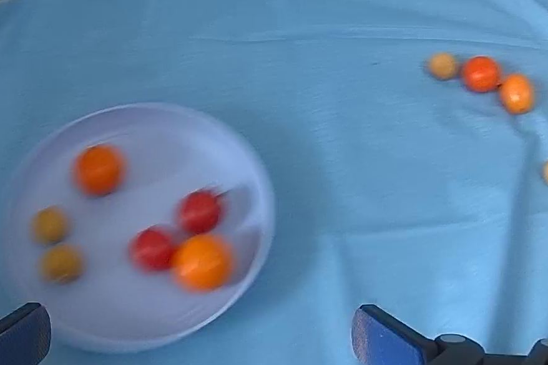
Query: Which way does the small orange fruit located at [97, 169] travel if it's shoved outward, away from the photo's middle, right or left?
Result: left
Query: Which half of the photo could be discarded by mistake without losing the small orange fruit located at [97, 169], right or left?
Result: right
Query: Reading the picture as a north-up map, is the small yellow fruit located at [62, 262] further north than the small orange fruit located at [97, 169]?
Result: no
